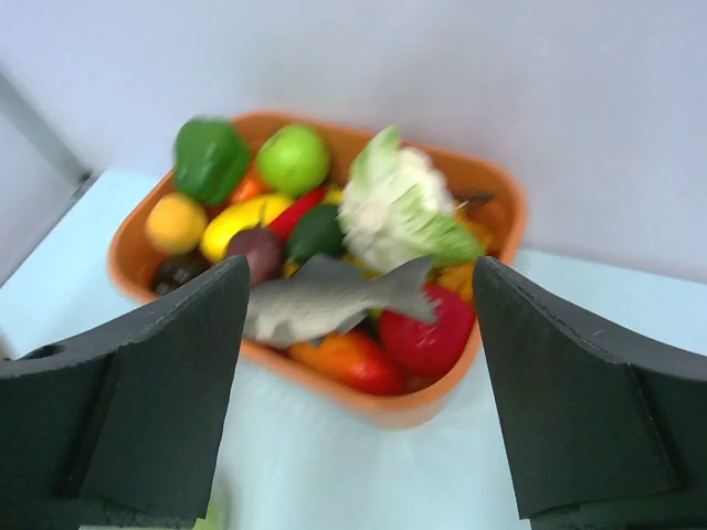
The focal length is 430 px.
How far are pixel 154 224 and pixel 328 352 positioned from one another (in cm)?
23.8

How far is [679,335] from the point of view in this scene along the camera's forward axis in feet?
1.526

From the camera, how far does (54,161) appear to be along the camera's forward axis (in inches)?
29.43

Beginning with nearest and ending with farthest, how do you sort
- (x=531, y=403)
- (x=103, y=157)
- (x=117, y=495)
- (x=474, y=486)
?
(x=117, y=495), (x=531, y=403), (x=474, y=486), (x=103, y=157)

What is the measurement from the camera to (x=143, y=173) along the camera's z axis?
68.9 cm

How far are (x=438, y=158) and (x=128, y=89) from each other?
15.78 inches

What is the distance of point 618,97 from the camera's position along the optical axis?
1.200 feet

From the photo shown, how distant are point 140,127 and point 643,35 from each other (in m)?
0.585

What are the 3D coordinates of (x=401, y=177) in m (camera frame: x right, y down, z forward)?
(0.036, -0.068, 0.380)

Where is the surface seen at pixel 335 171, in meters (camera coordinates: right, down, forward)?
(-0.029, -0.102, 0.530)

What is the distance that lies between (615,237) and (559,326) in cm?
45.7

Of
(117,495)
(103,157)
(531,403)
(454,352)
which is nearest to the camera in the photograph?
(117,495)

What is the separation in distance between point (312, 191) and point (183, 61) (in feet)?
0.660

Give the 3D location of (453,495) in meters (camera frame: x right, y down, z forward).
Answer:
(0.090, 0.232, 0.413)

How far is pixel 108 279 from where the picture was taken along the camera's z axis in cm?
63.5

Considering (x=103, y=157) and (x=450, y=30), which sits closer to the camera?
(x=450, y=30)

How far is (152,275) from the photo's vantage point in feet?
1.522

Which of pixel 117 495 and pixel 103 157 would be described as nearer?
pixel 117 495

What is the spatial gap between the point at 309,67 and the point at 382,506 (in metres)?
0.443

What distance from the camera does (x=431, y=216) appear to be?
371mm

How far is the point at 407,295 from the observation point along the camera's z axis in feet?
1.051

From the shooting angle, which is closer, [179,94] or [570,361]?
[570,361]

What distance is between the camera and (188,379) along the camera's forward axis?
0.100m
